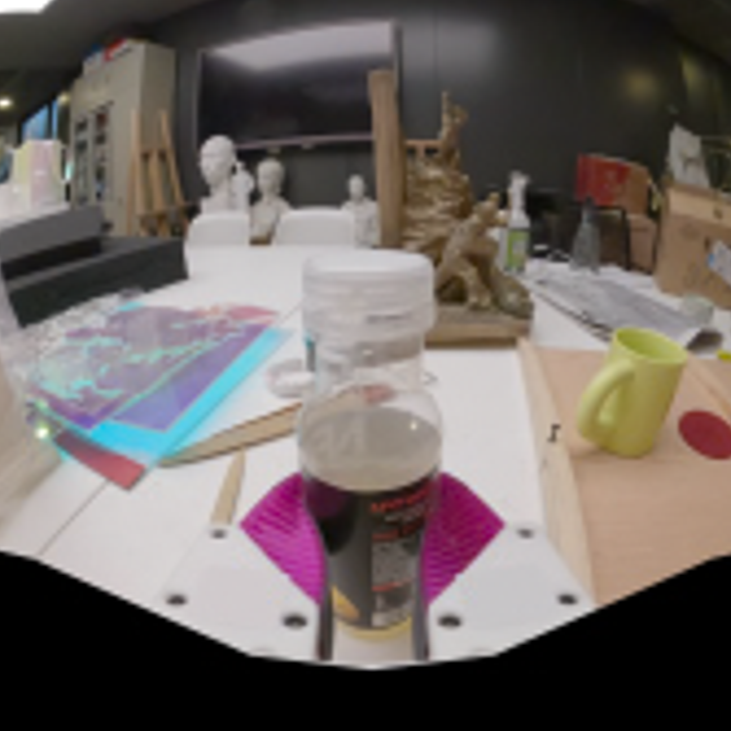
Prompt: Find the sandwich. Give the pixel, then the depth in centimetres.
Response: not in the image

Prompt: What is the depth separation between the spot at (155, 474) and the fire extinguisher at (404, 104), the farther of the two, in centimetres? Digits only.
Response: not in the image

Prompt: Tell me how far into the scene the dark wall at (540, 32) sits, measured from the camera. I need it in centimetres. Digits only.
Response: 160.2

